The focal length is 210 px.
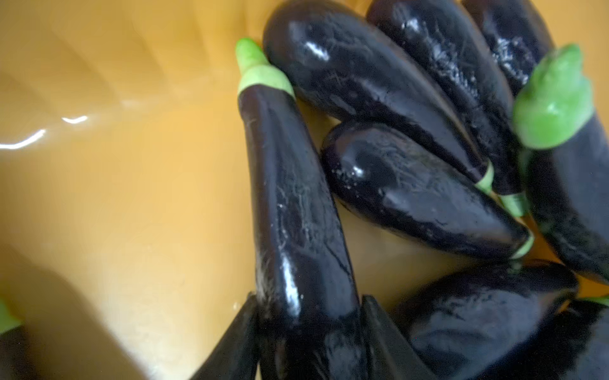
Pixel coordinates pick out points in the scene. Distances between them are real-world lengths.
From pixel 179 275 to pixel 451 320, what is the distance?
122mm

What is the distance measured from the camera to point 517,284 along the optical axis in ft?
0.33

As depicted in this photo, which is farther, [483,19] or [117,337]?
[483,19]

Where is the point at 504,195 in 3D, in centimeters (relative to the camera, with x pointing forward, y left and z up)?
(11.9, -11.1, -0.4)

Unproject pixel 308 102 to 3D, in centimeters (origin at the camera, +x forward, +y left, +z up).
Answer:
(10.2, -0.1, 3.9)

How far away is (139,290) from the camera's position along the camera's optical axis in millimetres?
94

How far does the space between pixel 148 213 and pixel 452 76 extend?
158mm

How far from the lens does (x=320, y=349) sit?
6.3cm

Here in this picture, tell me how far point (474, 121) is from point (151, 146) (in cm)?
16.3

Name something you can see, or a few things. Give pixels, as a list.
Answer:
- slim eggplant (289, 197)

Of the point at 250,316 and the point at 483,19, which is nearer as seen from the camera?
the point at 250,316

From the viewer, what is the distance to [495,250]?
0.11m

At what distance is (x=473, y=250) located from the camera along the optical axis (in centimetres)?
10.4

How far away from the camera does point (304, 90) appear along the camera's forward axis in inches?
3.81

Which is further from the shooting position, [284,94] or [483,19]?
[483,19]

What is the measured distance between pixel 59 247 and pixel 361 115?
0.463 feet

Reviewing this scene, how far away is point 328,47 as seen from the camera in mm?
87

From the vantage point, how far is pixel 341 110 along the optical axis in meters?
0.10
